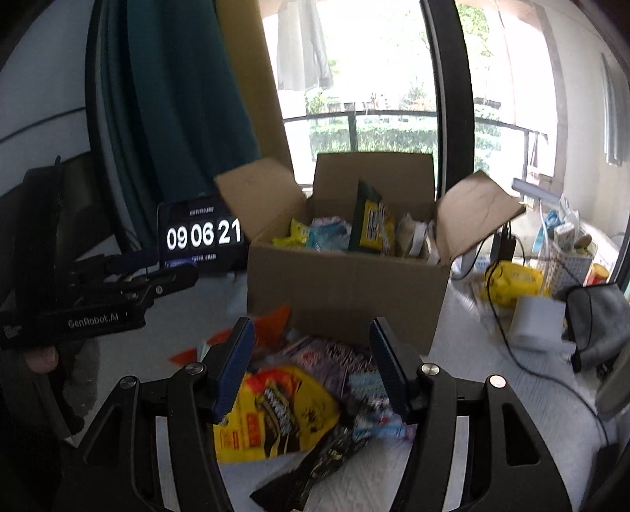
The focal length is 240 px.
true distance the black wrapper seen at (315, 465) to the spot at pixel (355, 56) = 210.7 cm
camera-to-black wrapper seen at (315, 465) distance = 17.3 cm
dist the spot at pixel (360, 52) to the spot at pixel (261, 420) = 207.8 cm
the spot at pixel (350, 344) ↔ the spot at pixel (391, 147) distance = 179.4 cm
camera distance the spot at pixel (391, 147) minus the spot at pixel (397, 195) = 122.6 cm
the spot at pixel (360, 52) range from camera = 131.4 cm
viewer distance to the spot at pixel (355, 56) = 134.4 cm
